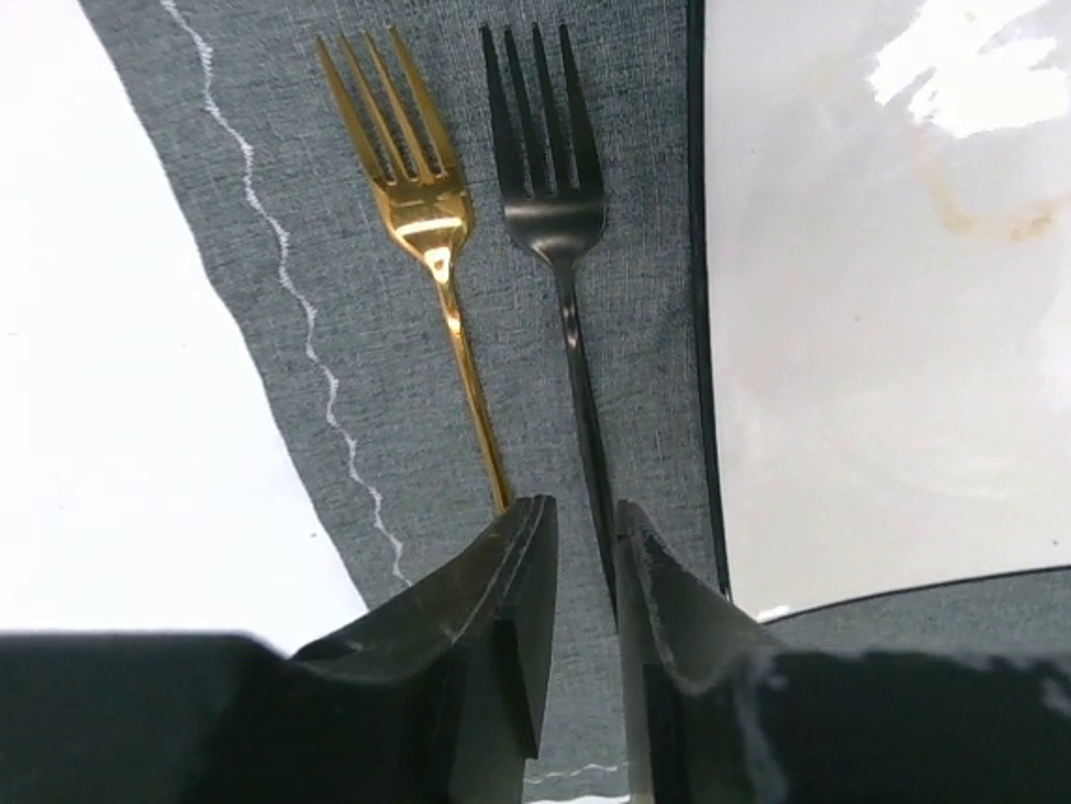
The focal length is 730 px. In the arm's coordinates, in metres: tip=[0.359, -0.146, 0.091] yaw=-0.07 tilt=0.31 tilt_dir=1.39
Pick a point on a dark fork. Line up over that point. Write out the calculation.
Dark fork: at (554, 202)
Spot straight below the gripper: (584, 343)
Offset right in the picture: about -0.007 m
Offset up in the picture: about 0.041 m
Picture right, in the arm's axes = (cos(yaw), sin(yaw)) = (cos(-0.07), sin(-0.07)) = (0.998, -0.070)
Picture up, in the arm's axes = (-sin(yaw), cos(yaw)) = (0.070, 0.998)
Move = offset right * picture right + offset up * picture up = -0.007 * (0.998, -0.070) + 0.041 * (0.070, 0.998) = (-0.004, 0.041) m
New position = tip + move = (0.359, -0.146) + (-0.004, 0.041) = (0.355, -0.105) m
Distance to move = sqrt((-0.004)^2 + 0.041^2) = 0.041 m
Lined up already (within 0.02 m)? 0.041 >= 0.02, so no
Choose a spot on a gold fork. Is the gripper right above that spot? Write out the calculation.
Gold fork: at (425, 208)
Spot straight below the gripper: (584, 343)
Offset right in the picture: about -0.041 m
Offset up in the picture: about 0.039 m
Picture right, in the arm's axes = (cos(yaw), sin(yaw)) = (cos(-0.07), sin(-0.07)) = (0.998, -0.070)
Picture up, in the arm's axes = (-sin(yaw), cos(yaw)) = (0.070, 0.998)
Move = offset right * picture right + offset up * picture up = -0.041 * (0.998, -0.070) + 0.039 * (0.070, 0.998) = (-0.038, 0.042) m
New position = tip + move = (0.359, -0.146) + (-0.038, 0.042) = (0.321, -0.104) m
Distance to move = sqrt((-0.038)^2 + 0.042^2) = 0.057 m
Lined up (within 0.02 m)? 0.057 >= 0.02, so no
